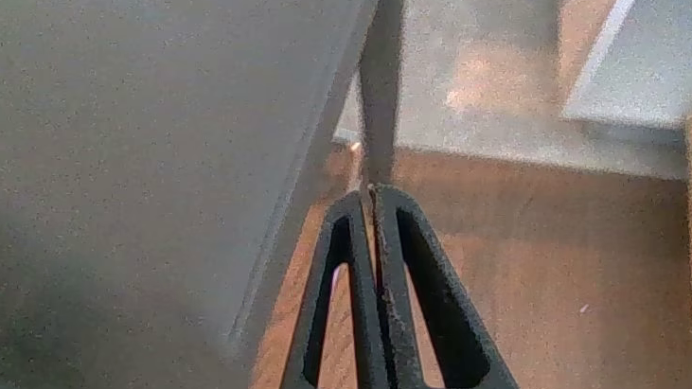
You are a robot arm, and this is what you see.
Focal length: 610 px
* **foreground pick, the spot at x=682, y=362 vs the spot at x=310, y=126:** spot at x=310, y=126
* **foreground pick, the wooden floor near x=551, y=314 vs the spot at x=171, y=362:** spot at x=171, y=362
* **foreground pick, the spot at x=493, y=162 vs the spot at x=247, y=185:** spot at x=247, y=185
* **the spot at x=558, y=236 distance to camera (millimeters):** 893
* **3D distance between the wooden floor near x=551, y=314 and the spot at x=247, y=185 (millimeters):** 675
